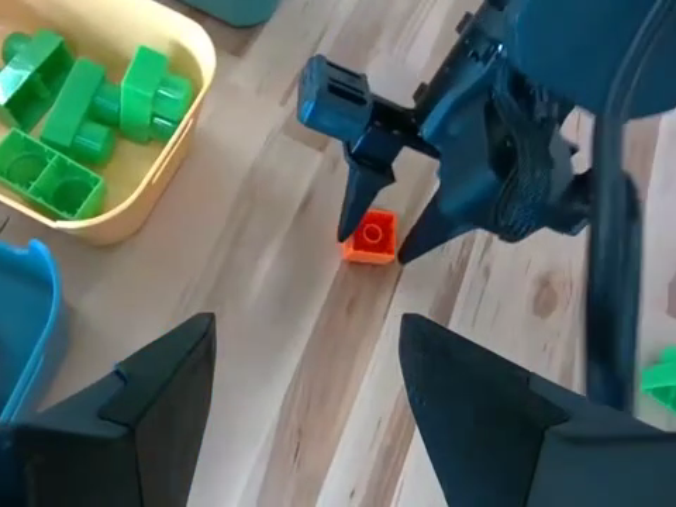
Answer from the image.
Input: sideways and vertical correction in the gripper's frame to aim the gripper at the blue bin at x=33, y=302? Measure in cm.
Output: You'd move 15.9 cm to the left and 6.6 cm down.
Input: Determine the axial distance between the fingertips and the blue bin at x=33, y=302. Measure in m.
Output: 0.157 m ahead.
